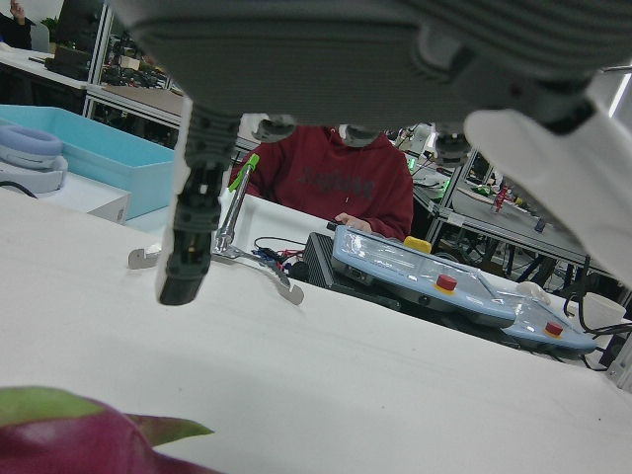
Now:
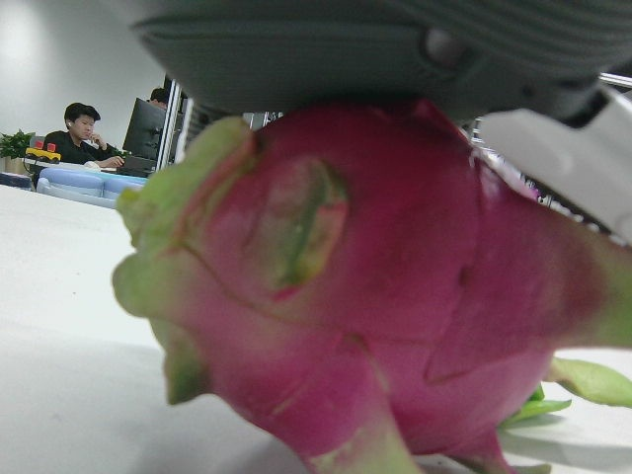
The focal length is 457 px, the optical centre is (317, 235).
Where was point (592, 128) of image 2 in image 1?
moved
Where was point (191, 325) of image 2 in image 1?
out of view
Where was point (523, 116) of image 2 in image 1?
moved
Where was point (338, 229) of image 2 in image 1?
out of view
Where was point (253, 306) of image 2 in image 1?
out of view
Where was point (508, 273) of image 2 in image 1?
out of view
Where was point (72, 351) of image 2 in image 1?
out of view
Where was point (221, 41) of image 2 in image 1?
on the gripper
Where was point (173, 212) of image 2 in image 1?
out of view
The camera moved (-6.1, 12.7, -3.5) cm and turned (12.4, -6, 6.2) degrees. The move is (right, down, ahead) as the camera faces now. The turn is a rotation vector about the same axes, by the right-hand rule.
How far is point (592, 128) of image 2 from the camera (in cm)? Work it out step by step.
In image 1: it moved, so can't triangulate
Depth by eye ≈ 7.8 cm
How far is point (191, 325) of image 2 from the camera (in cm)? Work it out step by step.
In image 1: out of view, so can't triangulate
Depth by eye ≈ 8.7 cm
